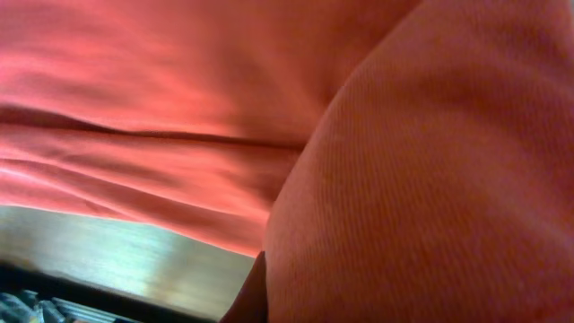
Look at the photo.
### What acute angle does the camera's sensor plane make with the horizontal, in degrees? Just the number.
41

